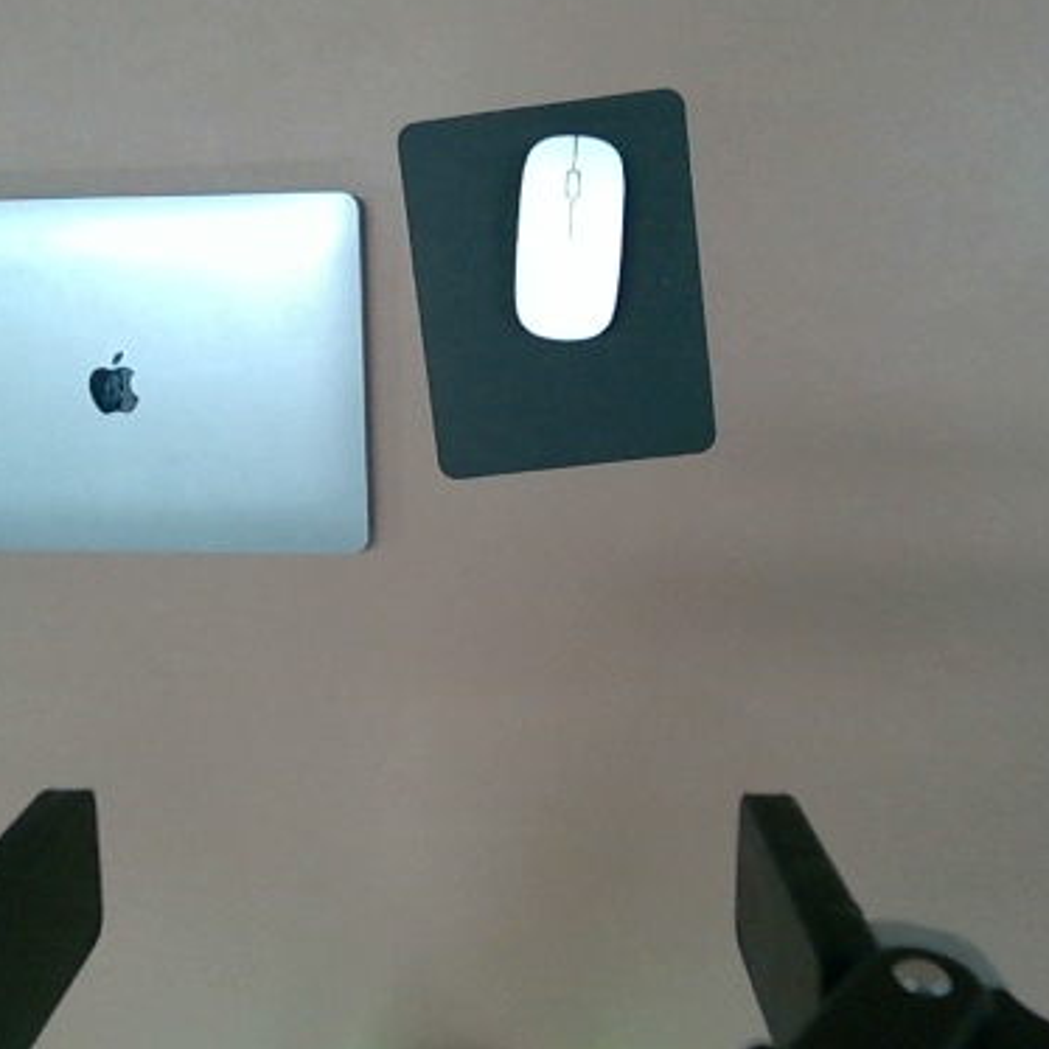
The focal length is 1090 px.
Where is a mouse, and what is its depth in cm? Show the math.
Pixel: (573, 175)
Edge pixels: (563, 341), (576, 137)
Size in the image = √((576 − 563)² + (341 − 137)²) = 204 px
Actual size ≈ 11.3 cm
Distance = focal length × actual size ÷ size in the image = 1090 × 11.3 ÷ 204 = 60.4 cm
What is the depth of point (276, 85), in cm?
62.1
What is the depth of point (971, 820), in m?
0.662
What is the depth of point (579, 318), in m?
0.618
